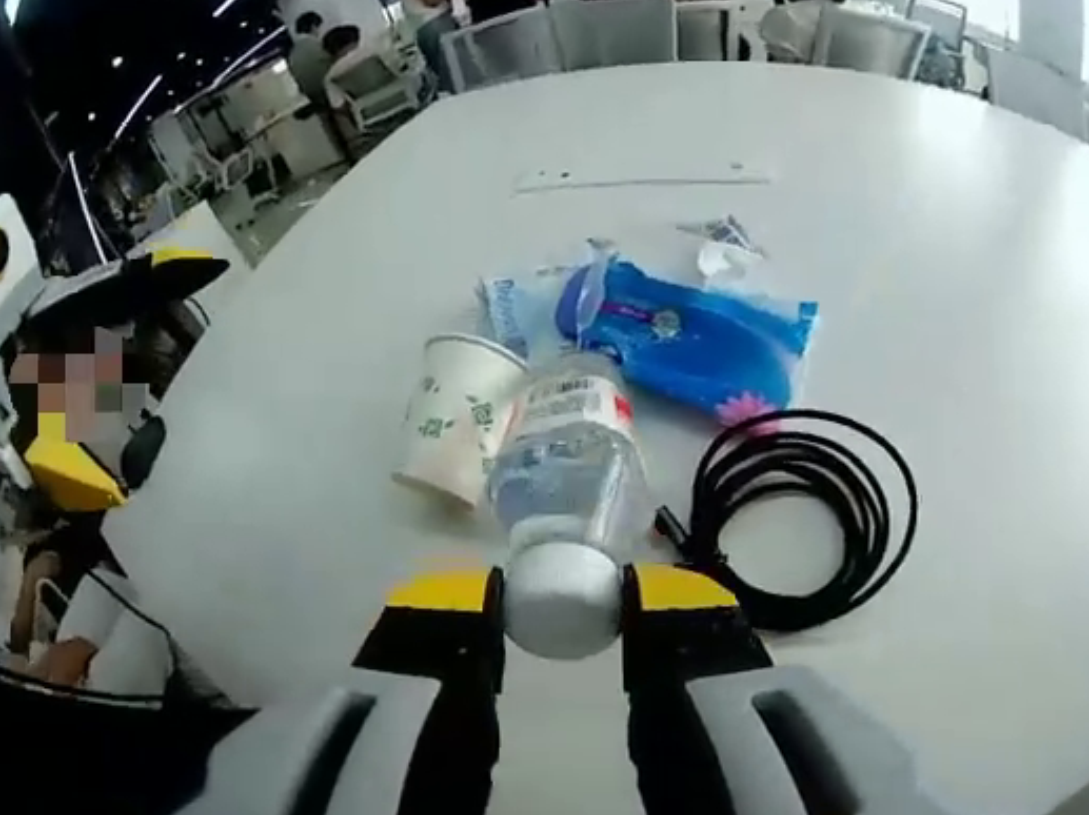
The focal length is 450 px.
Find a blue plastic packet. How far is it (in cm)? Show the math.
Position in the image: (723, 354)
Edges: (669, 396), (692, 289)
Size in the image = sqrt((692 - 669)^2 + (396 - 289)^2) = 109 px
Real size: about 6.4 cm
Distance = focal length * real size / size in the image = 450 * 6.4 / 109 = 26.4 cm
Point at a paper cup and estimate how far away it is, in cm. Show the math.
Position in the image: (458, 418)
Edges: (430, 489), (483, 340)
Size in the image = sqrt((483 - 430)^2 + (489 - 340)^2) = 158 px
Real size: about 8.8 cm
Distance = focal length * real size / size in the image = 450 * 8.8 / 158 = 25.1 cm
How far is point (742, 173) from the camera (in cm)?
42.9
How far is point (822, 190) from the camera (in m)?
0.382
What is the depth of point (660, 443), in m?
0.258
